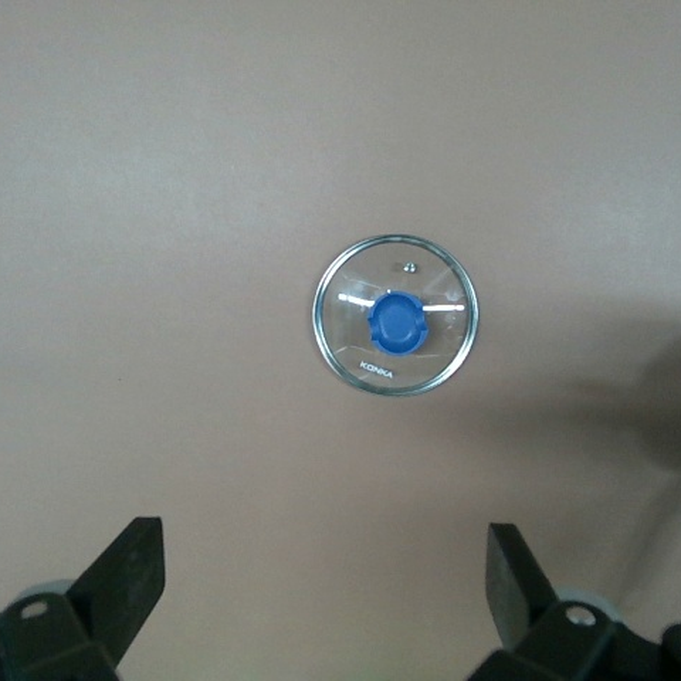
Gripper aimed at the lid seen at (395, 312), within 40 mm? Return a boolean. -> false
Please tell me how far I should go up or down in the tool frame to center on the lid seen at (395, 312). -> The gripper should go 6.2 cm up.
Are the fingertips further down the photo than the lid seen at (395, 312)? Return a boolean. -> True.
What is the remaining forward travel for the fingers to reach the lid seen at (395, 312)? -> 37.2 cm along the approach axis.
